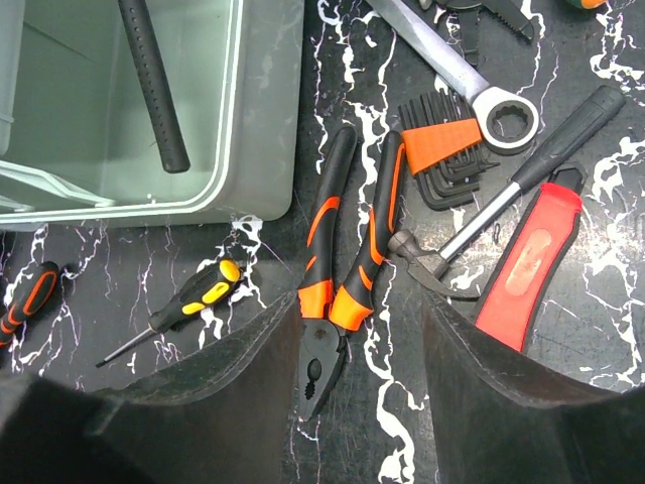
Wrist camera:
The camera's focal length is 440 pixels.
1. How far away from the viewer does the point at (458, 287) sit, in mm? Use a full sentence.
In camera coordinates, the point at (458, 287) has a depth of 275 mm.
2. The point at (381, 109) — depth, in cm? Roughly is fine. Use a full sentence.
In camera coordinates, the point at (381, 109) has a depth of 31 cm.
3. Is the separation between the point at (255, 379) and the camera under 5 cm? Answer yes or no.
No.
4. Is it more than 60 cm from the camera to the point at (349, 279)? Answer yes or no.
No.
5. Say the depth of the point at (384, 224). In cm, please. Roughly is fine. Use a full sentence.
The point at (384, 224) has a depth from the camera of 28 cm.
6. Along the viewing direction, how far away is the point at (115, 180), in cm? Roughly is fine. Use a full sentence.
Seen from the camera, the point at (115, 180) lies at a depth of 39 cm.
